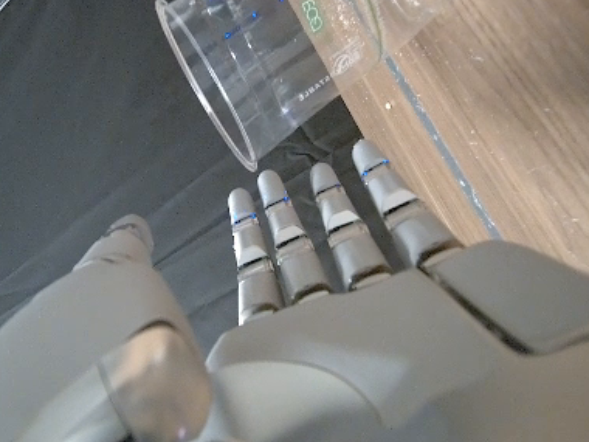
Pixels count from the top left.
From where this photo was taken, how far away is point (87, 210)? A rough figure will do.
66 centimetres
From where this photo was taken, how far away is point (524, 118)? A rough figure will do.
17 centimetres
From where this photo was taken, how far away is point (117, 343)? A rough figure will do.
5 centimetres
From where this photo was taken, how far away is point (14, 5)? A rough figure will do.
78 centimetres
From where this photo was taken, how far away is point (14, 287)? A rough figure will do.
67 centimetres
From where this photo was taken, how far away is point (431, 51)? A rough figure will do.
22 centimetres
